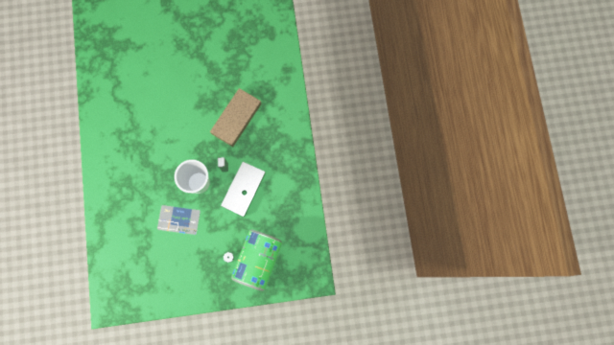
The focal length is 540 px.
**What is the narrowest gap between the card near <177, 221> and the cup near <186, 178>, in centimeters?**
3.5 cm

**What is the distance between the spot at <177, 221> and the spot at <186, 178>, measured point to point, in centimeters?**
9.6 cm

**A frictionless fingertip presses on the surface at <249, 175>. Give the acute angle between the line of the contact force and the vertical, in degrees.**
0°

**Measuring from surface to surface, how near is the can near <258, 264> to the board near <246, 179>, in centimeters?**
3.9 cm

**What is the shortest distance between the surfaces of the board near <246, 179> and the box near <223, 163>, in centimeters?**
2.2 cm

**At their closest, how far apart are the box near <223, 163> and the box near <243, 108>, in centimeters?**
3.8 cm

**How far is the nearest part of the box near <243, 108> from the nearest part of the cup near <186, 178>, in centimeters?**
8.0 cm

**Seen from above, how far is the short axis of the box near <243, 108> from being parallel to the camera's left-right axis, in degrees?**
32°

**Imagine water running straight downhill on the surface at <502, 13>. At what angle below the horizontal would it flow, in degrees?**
90°

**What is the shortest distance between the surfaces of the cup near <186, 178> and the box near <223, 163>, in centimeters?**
2.5 cm

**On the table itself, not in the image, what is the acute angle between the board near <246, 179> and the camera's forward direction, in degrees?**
25°

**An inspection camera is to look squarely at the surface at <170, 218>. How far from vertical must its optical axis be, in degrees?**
0°

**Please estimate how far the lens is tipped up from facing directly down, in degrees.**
11°

